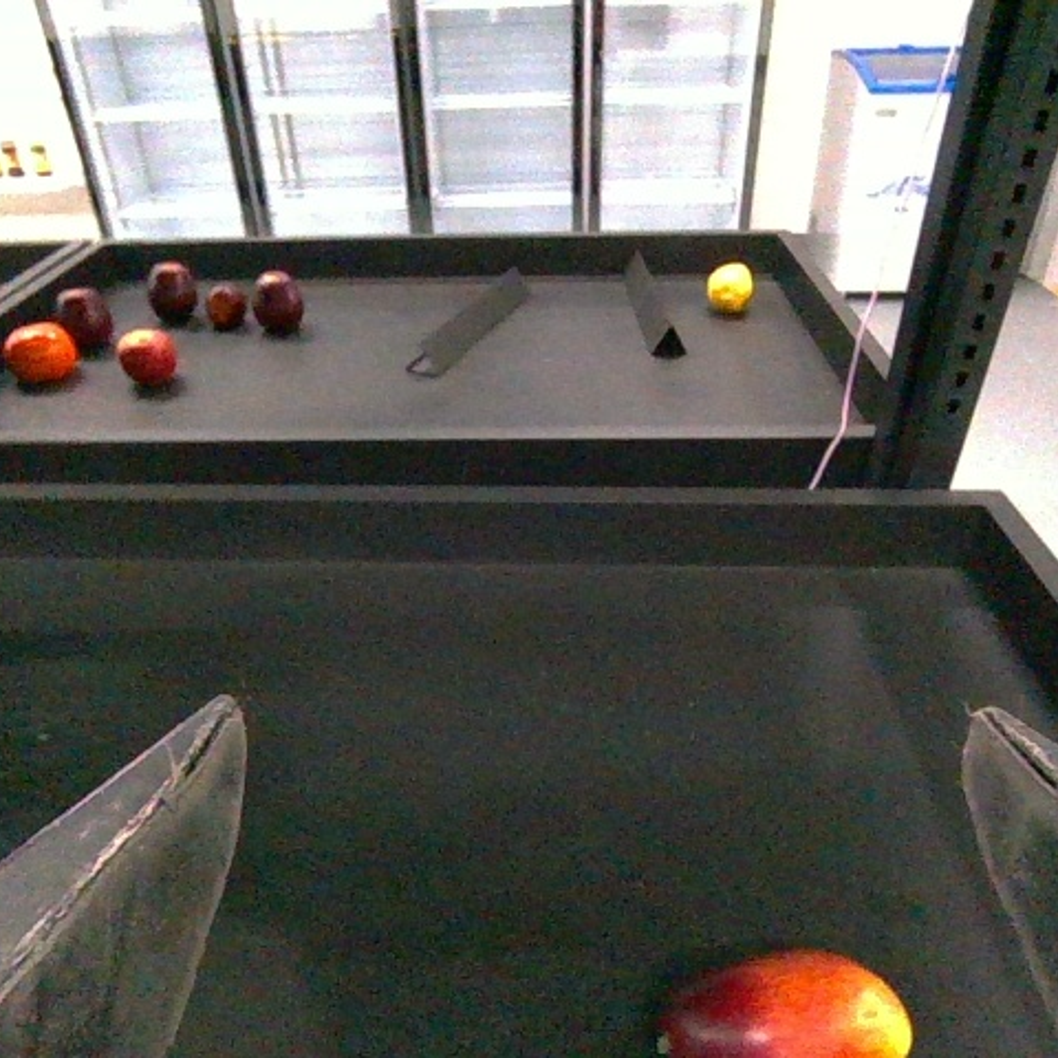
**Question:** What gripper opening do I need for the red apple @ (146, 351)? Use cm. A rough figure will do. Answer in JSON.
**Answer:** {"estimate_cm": 7}

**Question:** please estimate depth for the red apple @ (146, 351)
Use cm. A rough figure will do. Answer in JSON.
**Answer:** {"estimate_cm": 105}

